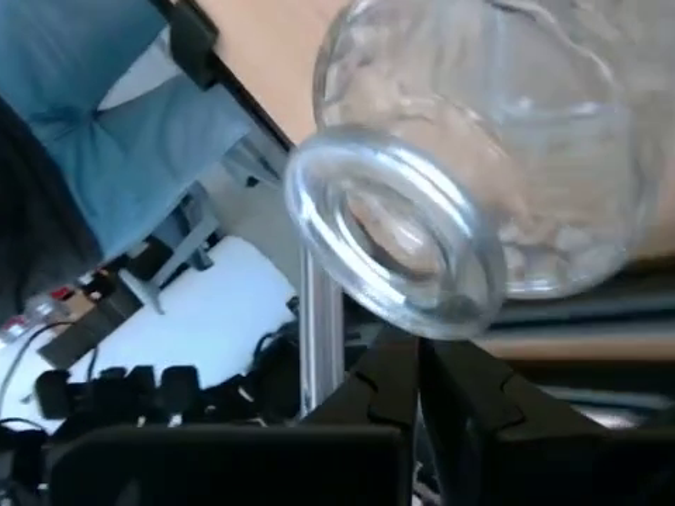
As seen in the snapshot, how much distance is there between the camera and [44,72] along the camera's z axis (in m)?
0.68

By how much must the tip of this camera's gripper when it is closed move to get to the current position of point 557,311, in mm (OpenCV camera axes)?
(81, 7, 90)

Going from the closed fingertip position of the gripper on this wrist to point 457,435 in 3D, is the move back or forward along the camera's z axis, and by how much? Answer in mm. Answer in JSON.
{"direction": "back", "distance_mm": 37}

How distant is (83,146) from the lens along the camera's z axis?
72.8 cm

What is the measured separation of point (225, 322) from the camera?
220.2 centimetres

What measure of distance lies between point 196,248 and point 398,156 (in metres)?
1.95

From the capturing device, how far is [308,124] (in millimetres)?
229

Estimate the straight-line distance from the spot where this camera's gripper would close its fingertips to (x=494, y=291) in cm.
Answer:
3.6

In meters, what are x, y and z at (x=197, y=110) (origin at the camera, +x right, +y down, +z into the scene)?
(-0.251, -0.258, 0.840)

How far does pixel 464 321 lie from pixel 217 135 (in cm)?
87.5

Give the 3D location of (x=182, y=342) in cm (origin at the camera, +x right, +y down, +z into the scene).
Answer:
(-70.5, 40.8, 212.0)

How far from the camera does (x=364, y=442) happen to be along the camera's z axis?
3.5 cm

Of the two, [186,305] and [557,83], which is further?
[186,305]

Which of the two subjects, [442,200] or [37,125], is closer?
[442,200]

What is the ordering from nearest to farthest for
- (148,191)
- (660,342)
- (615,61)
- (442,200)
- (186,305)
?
(442,200) → (615,61) → (660,342) → (148,191) → (186,305)

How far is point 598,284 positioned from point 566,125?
0.07 metres

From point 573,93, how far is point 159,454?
0.14 m

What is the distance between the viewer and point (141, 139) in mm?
783

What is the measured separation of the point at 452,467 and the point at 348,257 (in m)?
0.04

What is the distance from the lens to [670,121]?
0.386 ft

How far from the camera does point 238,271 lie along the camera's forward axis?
222.7 cm

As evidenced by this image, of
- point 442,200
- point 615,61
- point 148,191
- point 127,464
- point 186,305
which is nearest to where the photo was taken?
point 127,464

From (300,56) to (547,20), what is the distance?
0.11m

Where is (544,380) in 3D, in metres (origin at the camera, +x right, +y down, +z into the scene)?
(0.110, 0.068, 0.233)

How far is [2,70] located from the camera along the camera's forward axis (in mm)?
648

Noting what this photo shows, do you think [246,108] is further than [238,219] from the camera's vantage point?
No

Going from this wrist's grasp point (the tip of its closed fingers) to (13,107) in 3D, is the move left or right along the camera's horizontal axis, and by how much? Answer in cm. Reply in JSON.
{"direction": "left", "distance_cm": 46.8}
